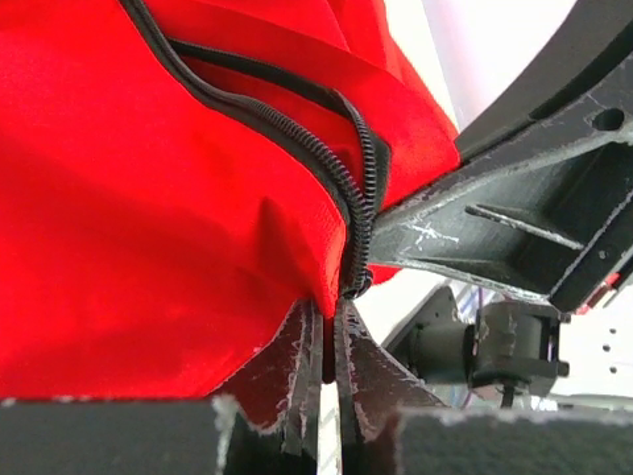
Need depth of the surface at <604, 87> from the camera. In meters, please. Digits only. 0.149
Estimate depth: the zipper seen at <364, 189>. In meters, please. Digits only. 0.137
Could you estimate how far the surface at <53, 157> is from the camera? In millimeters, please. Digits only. 171
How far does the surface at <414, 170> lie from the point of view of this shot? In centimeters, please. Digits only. 14.6
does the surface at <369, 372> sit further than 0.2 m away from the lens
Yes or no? No
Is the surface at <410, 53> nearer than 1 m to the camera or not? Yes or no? Yes
